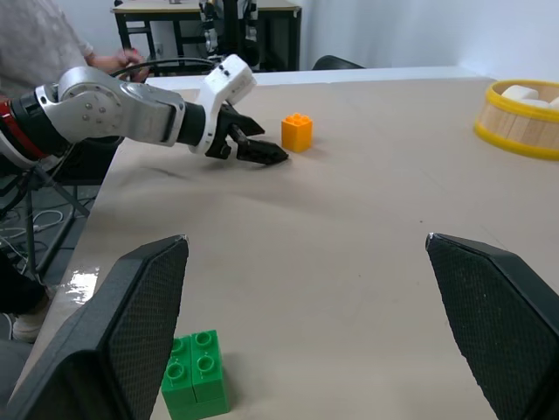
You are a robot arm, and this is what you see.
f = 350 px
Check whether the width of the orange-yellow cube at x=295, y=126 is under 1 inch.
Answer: no
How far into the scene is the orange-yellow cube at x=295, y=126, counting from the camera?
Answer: 0.453 metres
